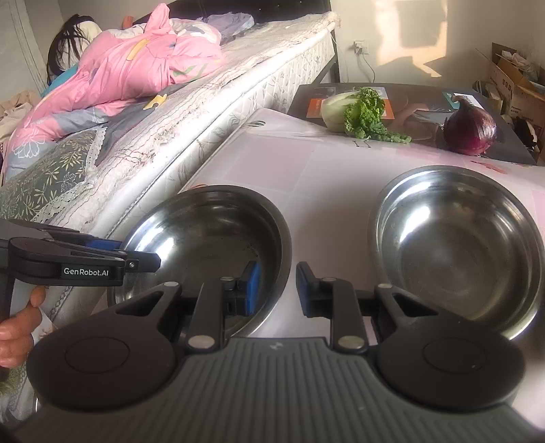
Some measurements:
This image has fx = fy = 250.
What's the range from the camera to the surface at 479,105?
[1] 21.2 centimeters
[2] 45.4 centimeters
[2]
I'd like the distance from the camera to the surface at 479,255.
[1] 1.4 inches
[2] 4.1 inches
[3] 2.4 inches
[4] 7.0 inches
[4]
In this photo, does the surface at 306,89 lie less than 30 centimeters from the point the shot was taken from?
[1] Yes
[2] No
[2]
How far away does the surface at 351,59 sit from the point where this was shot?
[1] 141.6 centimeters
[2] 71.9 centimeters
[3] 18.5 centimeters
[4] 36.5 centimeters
[1]
